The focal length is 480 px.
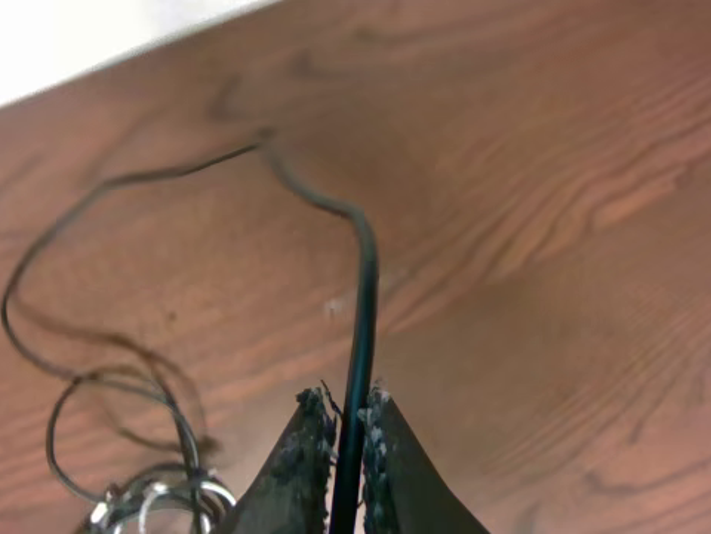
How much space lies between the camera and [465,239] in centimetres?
45.3

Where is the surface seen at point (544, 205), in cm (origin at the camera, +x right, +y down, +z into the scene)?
(18.1, -5.9, 46.8)

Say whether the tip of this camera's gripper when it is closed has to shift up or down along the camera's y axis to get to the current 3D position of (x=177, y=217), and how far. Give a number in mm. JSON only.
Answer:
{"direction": "up", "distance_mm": 80}

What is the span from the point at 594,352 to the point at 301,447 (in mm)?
437

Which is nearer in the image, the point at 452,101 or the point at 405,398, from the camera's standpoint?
the point at 405,398

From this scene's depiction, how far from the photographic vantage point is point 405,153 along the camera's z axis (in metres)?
0.466

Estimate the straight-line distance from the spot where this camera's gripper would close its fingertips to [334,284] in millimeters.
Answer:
339

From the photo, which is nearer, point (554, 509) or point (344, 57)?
point (554, 509)

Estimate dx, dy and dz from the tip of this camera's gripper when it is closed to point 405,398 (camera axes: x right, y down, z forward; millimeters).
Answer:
(46, 79, 323)

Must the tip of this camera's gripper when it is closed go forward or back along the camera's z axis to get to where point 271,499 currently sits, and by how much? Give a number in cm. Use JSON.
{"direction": "back", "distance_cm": 3.6}

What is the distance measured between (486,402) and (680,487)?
183 mm

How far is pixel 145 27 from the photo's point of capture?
1.443 feet

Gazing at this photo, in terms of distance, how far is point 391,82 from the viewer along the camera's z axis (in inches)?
18.91

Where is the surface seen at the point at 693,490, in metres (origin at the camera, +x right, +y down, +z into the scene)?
(0.294, 0.194, 0.427)

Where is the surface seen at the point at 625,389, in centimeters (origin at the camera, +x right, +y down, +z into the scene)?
(24.2, 11.0, 43.9)

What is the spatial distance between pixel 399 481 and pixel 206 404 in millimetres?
372

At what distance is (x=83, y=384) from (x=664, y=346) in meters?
0.517

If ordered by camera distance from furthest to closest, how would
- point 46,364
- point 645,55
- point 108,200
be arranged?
point 645,55 → point 108,200 → point 46,364

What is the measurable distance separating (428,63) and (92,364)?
1.394 ft

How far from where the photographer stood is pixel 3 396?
0.386 m

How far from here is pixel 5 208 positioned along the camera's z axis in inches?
16.48

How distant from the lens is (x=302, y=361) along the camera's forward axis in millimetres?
416

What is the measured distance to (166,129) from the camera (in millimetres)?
448

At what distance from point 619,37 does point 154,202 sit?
507mm

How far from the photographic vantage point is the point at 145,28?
1.443 feet

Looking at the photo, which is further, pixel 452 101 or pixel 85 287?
pixel 452 101

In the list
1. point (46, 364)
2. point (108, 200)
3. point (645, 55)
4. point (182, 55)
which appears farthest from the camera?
point (645, 55)
